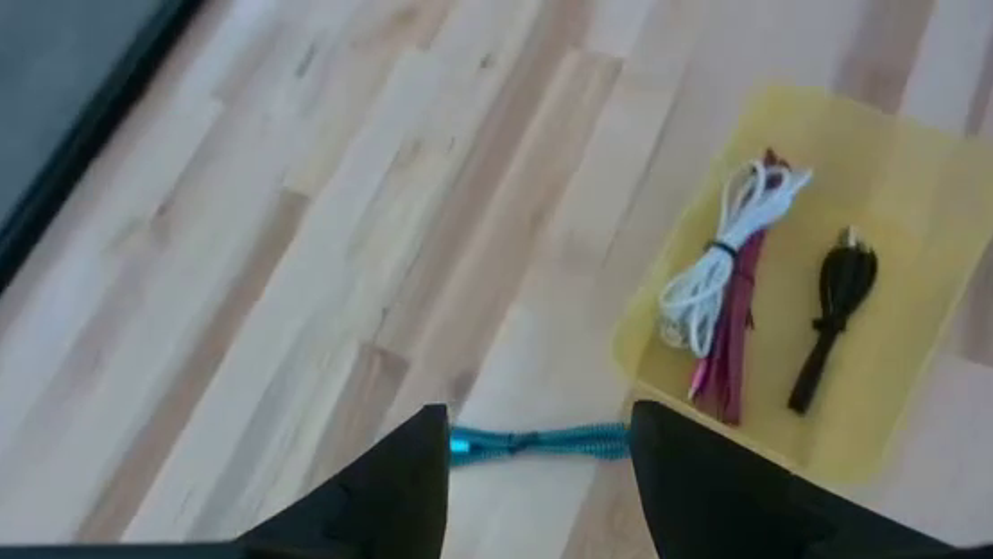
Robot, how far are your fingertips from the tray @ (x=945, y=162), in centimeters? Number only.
30.7
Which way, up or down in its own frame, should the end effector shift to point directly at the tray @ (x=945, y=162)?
up
